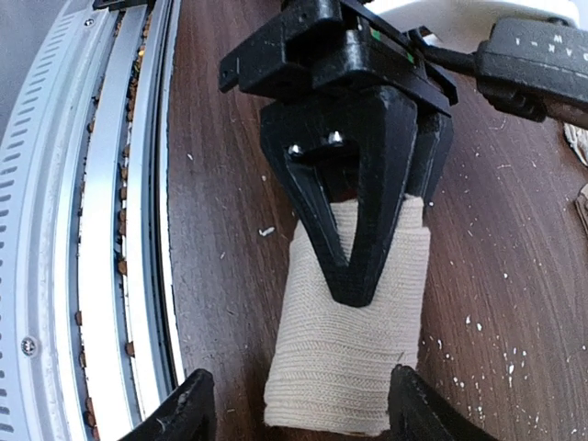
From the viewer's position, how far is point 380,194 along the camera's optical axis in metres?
0.098

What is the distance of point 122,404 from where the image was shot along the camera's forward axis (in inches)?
4.62

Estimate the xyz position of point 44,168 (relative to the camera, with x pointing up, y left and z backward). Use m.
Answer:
(0.032, 0.165, -0.155)

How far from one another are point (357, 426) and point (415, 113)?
4.43 inches

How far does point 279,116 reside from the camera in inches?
4.76

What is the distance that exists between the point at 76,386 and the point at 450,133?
0.718 ft

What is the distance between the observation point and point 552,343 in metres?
0.157

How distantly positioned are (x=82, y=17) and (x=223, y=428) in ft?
1.192

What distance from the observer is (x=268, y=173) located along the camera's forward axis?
17.6 cm

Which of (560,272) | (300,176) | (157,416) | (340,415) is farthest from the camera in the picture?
(560,272)

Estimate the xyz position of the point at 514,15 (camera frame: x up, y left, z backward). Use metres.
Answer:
(0.059, -0.063, -0.062)

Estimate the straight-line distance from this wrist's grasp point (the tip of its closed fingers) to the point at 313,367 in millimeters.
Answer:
12

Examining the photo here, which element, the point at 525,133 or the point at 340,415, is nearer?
the point at 340,415

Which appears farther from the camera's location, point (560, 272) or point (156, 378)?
point (560, 272)

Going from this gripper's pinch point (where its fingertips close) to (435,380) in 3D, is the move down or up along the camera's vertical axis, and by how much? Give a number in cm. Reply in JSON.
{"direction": "down", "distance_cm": 3.4}

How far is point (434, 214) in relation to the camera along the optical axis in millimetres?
181

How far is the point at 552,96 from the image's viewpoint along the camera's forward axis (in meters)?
0.059

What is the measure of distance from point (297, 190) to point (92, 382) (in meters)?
0.139

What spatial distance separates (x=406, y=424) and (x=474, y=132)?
0.219m

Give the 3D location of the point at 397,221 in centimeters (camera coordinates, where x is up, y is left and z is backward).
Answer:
(-0.1, -3.6, -11.0)

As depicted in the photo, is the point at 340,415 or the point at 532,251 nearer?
the point at 340,415

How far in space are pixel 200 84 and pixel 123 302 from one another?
0.149 m

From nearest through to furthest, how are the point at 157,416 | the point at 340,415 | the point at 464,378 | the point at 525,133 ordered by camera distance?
1. the point at 157,416
2. the point at 340,415
3. the point at 464,378
4. the point at 525,133

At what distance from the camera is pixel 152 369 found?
12.8 cm

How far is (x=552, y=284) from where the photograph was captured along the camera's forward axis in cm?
17.4

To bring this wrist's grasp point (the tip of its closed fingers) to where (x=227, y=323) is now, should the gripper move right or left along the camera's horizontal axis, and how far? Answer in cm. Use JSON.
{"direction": "left", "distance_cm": 3.6}

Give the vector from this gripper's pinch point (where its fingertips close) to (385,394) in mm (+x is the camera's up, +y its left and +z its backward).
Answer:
(-10, -30, -7)
